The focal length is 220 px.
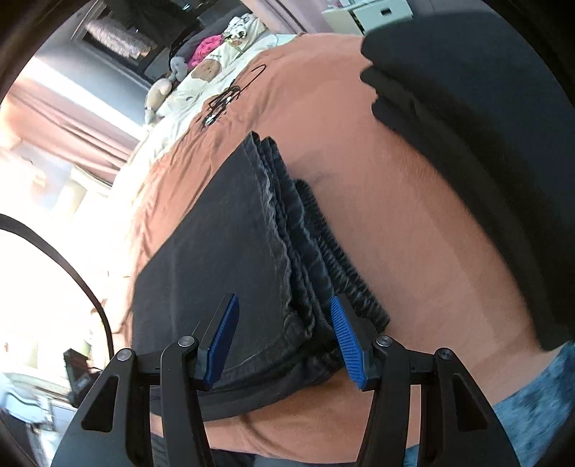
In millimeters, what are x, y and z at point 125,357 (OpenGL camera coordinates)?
(-63, -47, -60)

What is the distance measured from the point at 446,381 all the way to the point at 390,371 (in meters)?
0.023

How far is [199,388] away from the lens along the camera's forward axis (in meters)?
0.061

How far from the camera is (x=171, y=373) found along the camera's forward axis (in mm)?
57

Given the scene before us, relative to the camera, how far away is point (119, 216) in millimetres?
1062

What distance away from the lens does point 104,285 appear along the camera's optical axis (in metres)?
0.777

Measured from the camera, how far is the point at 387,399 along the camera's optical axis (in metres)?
0.048

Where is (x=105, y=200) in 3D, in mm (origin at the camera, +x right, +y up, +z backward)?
(-1416, 306, -1278)

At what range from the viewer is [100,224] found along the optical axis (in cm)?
115.8

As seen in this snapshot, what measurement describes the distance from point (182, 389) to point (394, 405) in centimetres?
6.4

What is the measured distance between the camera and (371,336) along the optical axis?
8.1 cm

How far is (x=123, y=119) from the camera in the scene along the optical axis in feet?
3.899

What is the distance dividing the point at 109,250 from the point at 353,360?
1263mm
